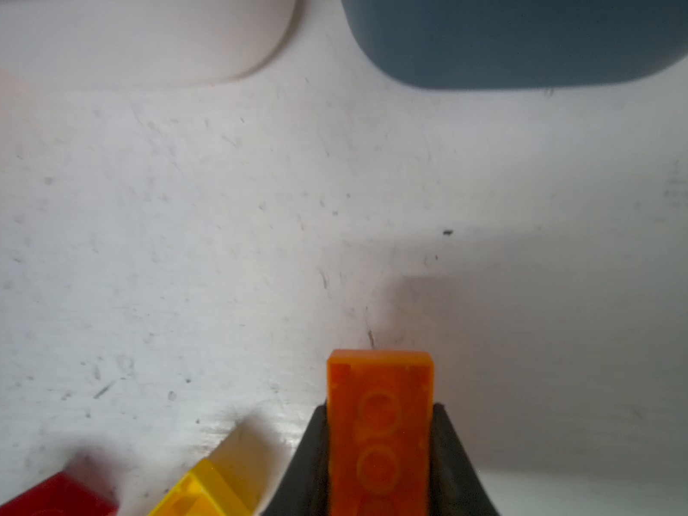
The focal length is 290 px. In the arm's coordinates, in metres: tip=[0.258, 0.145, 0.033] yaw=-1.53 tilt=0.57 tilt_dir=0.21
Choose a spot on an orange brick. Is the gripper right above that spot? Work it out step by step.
Orange brick: pixel (367, 423)
Going straight down, the gripper lands at: (379, 420)
Error right in the picture ≈ -0.002 m
Error up in the picture ≈ 0.007 m
Picture right, in the arm's axes = (cos(yaw), sin(yaw)) = (cos(-1.53), sin(-1.53)) = (0.041, -0.999)
Picture up, in the arm's axes = (-sin(yaw), cos(yaw)) = (0.999, 0.041)
Move = error right × picture right + error up × picture up = -0.002 × (0.041, -0.999) + 0.007 × (0.999, 0.041) = (0.007, 0.002) m
Goal = tip + move = (0.258, 0.145) + (0.007, 0.002) = (0.265, 0.147) m
Distance to move = √(0.007² + 0.002²) = 0.007 m
Lined up (within 0.02 m)? 0.007 < 0.02, so yes
